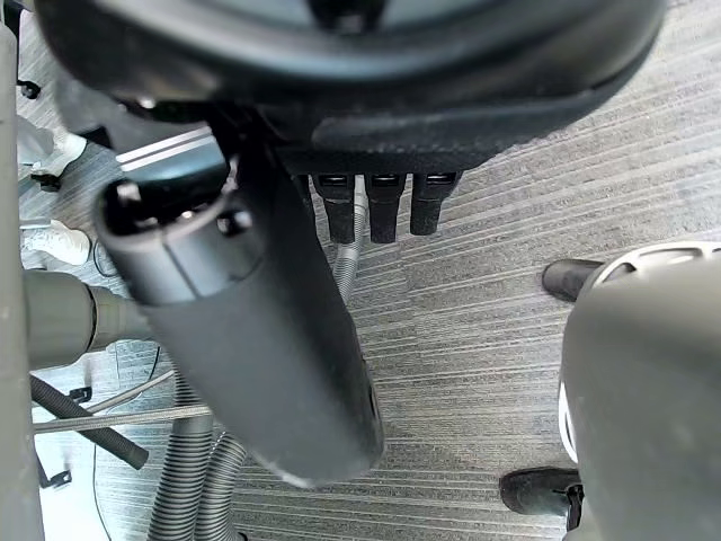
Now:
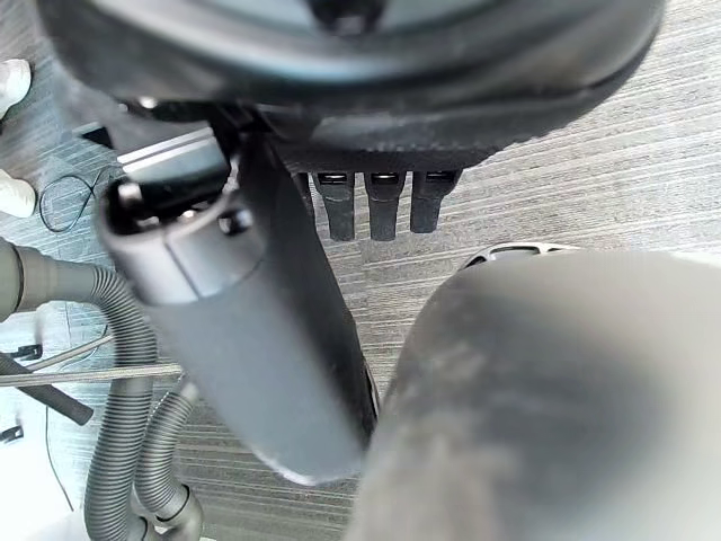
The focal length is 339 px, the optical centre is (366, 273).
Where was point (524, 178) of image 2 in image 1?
[578, 193]
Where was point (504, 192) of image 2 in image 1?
[557, 208]
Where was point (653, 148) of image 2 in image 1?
[718, 152]
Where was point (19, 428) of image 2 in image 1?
[68, 473]
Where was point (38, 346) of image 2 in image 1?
[88, 389]
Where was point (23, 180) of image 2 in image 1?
[78, 230]
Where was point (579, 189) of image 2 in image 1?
[641, 200]
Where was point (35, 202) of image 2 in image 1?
[89, 249]
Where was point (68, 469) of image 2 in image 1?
[113, 515]
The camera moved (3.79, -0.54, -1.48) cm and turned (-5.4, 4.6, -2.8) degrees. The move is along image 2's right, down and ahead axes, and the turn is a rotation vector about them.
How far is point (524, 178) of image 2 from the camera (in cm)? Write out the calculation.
Same point in image 1: (578, 193)
Lens distortion: small
With the camera's turn undone = (578, 193) rotated by (5.4, -4.6, 2.8) degrees = (551, 173)
Shift in x = 551 − 524 = 27 px
Pixels from centre = 551 − 366 = 185 px
Depth = (focal length × move right − pixels from centre × move ahead) / shift = (339 × 3.79 − 185 × (-1.48)) / 27 = (1284.81 − (-273.8)) / 27 = 1558.61 / 27 = 57.7 cm
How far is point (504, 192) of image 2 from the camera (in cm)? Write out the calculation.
Same point in image 1: (557, 208)
Lens distortion: small
With the camera's turn undone = (557, 208) rotated by (5.4, -4.6, 2.8) degrees = (530, 186)
Shift in x = 530 − 504 = 26 px
Pixels from centre = 530 − 366 = 164 px
Depth = (focal length × move right − pixels from centre × move ahead) / shift = (339 × 3.79 − 164 × (-1.48)) / 26 = (1284.81 − (-242.72)) / 26 = 1527.53 / 26 = 58.8 cm
